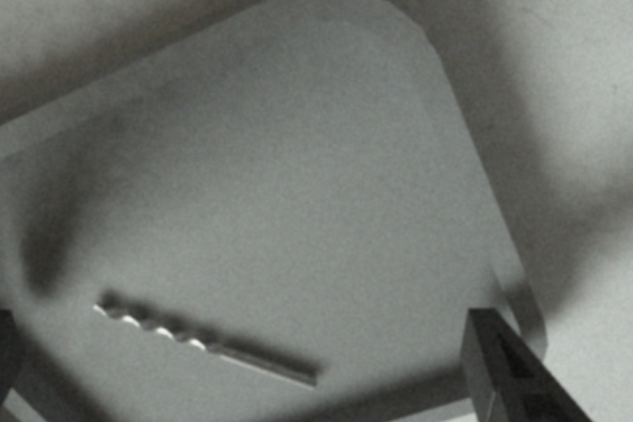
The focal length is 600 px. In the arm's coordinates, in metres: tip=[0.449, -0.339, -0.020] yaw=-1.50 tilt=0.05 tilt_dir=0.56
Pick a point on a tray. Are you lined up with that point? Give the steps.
Tray: at (221, 241)
Spot straight below the gripper: (246, 307)
Gap right in the image ≈ -0.006 m
Gap up in the image ≈ 0.019 m
Image right, in the arm's axes = (cos(yaw), sin(yaw)) = (cos(-1.50), sin(-1.50)) = (0.071, -0.997)
Image up, in the arm's axes = (-sin(yaw), cos(yaw)) = (0.997, 0.071)
Move = gap right × image right + gap up × image up = -0.006 × (0.071, -0.997) + 0.019 × (0.997, 0.071) = (0.019, 0.007) m
Goal = tip + move = (0.449, -0.339) + (0.019, 0.007) = (0.468, -0.332) m
Distance to move = √(0.019² + 0.007²) = 0.02025 m
Lined up (within 0.02 m)? 0.02025 ≥ 0.02, so no
